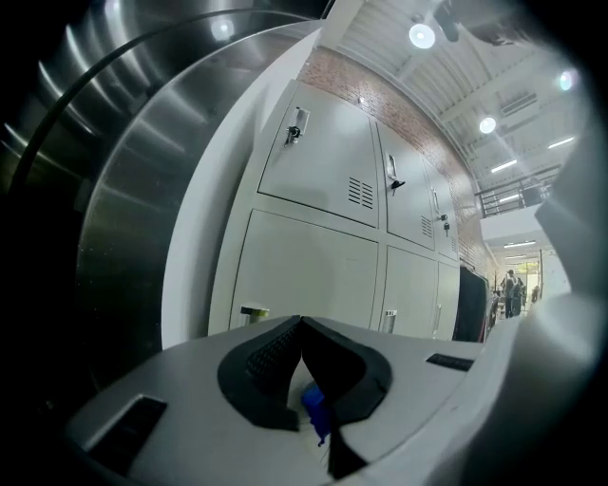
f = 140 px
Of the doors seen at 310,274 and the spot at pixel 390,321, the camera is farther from the spot at pixel 390,321.
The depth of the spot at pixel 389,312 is 276 millimeters.
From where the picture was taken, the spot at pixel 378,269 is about 280 millimeters away.
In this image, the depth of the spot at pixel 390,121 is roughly 1221 millimeters.
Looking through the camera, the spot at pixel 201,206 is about 140 millimeters away.
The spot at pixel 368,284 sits 266 millimeters from the camera.
